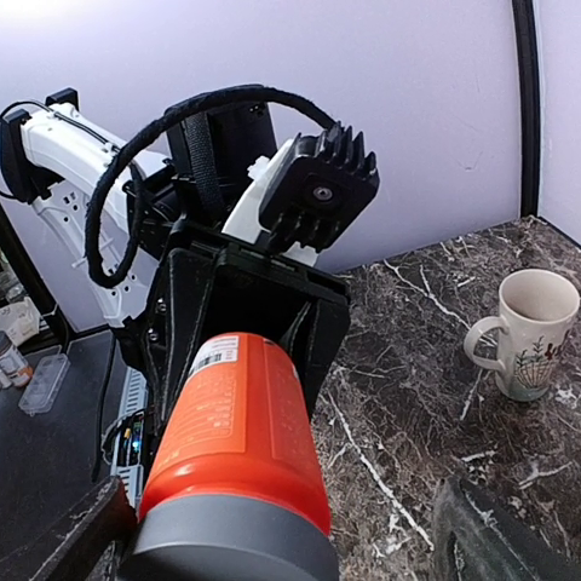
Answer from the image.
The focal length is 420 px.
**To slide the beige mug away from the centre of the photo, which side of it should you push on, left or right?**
left

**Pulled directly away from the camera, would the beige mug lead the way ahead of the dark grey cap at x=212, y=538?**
yes

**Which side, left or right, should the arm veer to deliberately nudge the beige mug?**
right

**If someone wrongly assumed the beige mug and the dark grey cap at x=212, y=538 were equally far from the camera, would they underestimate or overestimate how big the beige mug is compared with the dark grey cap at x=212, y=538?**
underestimate

